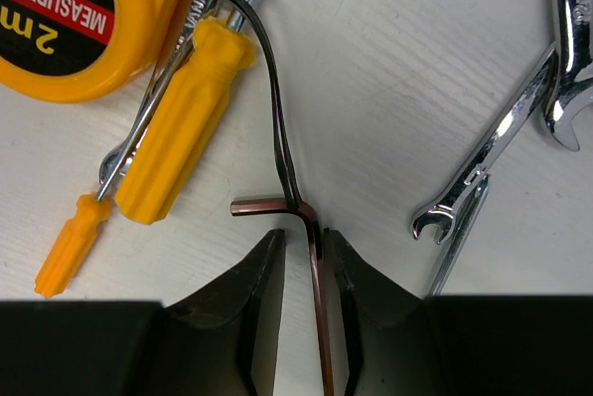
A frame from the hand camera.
Looking at the wrench at pixel (443,211), would the yellow tape measure at pixel (79,14) have to come closer to the camera or go farther from it to end up there?
=> farther
Which direction, right or left, gets the yellow tape measure at pixel (79,14) over to the wrench at pixel (443,211)?
=> right
Should the yellow tape measure at pixel (79,14) go down or up in the frame in order to reach the wrench at pixel (443,211)?
=> down
